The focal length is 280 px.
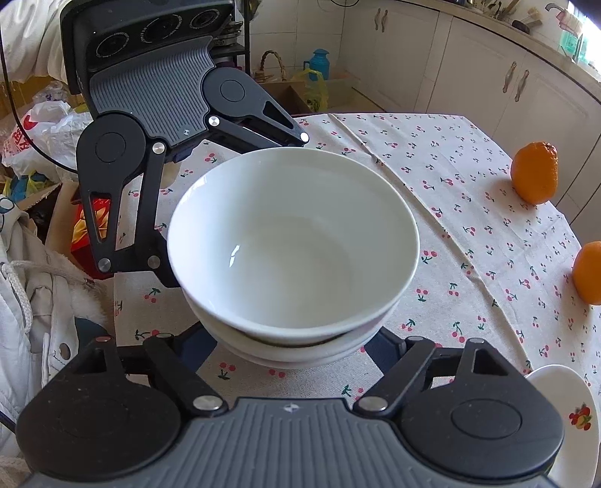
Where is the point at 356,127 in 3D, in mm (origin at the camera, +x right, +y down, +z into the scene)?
(88, -178, 347)

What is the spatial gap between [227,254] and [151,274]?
3.96 inches

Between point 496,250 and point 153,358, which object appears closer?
point 153,358

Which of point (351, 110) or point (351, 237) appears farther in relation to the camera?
point (351, 110)

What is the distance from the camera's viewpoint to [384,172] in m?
0.292

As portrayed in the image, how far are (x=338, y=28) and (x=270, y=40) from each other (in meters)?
0.467

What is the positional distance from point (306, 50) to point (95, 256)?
1.889m

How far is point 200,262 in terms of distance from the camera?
122 mm

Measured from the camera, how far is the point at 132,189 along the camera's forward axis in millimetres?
254

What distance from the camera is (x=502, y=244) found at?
0.245 m

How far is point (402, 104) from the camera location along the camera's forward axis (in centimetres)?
124.4

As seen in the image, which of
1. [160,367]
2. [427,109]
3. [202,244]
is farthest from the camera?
[427,109]

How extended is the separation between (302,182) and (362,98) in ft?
5.615

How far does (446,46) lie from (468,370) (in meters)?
1.357

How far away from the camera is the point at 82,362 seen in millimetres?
65

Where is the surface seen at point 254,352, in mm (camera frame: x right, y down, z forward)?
(-13, 33, 92)

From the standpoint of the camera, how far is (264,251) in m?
0.149

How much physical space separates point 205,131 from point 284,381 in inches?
6.36

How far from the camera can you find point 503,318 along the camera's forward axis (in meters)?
0.193

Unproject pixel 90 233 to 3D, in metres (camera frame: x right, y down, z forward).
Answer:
(-0.103, -0.012, 0.116)

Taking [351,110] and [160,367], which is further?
[351,110]

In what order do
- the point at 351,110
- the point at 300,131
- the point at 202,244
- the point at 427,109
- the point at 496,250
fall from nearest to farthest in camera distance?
the point at 202,244 → the point at 300,131 → the point at 496,250 → the point at 427,109 → the point at 351,110

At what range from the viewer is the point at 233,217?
0.140 meters
